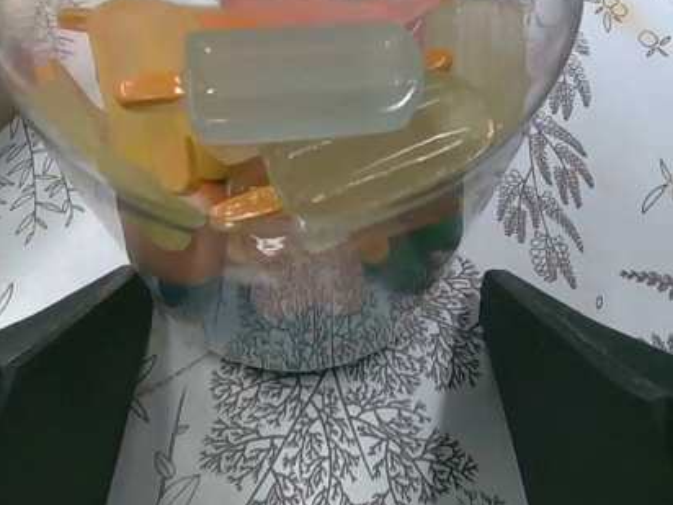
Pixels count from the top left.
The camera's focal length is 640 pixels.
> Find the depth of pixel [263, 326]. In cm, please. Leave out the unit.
11.9
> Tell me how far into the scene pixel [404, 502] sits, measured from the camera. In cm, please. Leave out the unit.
13.9
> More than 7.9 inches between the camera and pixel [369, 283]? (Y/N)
N
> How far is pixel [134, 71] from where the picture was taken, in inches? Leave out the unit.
3.1
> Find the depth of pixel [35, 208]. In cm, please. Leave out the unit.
16.0
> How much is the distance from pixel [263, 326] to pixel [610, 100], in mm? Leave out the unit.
122
